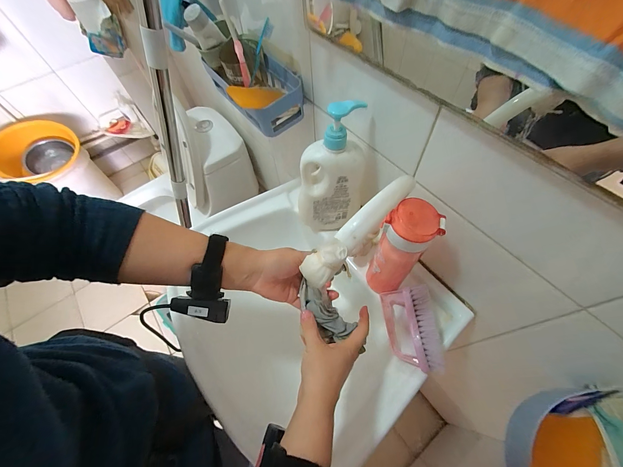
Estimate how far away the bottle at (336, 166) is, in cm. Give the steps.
Endpoints: (336, 101), (329, 230)
Physical span ≈ 22.5 cm
Span in the image = √((336 − 329)² + (230 − 101)²) = 129 px
Focal length ≈ 270 px
Depth = focal length × physical span ÷ span in the image = 270 × 22.5 ÷ 129 = 47.1 cm
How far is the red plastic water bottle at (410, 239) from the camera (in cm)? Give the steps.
Endpoints: (433, 206), (367, 283)
Physical span ≈ 15.7 cm
Span in the image = √((433 − 367)² + (283 − 206)²) = 101 px
Depth = focal length × physical span ÷ span in the image = 270 × 15.7 ÷ 101 = 42.0 cm
